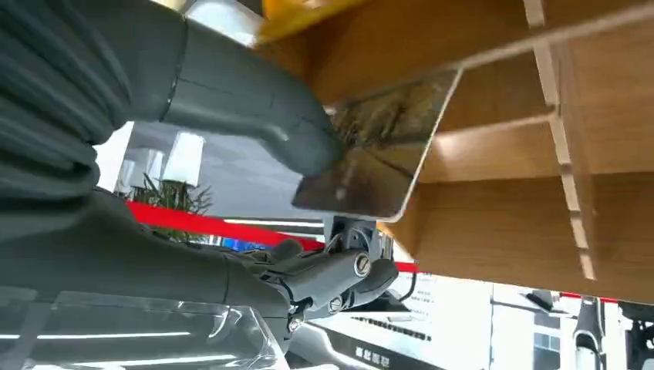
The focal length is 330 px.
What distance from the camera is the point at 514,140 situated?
0.598 ft

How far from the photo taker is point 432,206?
238mm

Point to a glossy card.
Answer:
(378,147)

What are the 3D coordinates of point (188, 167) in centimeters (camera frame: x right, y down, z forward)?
(-122.4, -17.3, 292.6)

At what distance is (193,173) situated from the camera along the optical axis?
9.691 feet

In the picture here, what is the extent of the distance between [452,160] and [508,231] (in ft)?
0.181

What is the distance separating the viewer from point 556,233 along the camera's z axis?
187 millimetres

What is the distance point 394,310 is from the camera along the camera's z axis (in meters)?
1.228

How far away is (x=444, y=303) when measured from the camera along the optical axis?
4722 mm

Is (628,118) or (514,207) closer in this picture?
(628,118)

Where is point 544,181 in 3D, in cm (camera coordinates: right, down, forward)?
(13.0, -0.3, 19.8)

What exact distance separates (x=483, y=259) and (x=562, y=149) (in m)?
0.110

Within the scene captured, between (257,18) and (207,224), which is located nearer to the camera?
(257,18)

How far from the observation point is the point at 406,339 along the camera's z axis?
4.748 metres

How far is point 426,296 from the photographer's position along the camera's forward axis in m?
4.832

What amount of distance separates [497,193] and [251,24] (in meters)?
0.182

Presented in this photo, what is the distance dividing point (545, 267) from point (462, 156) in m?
0.078

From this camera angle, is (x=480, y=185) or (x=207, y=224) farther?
(x=207, y=224)
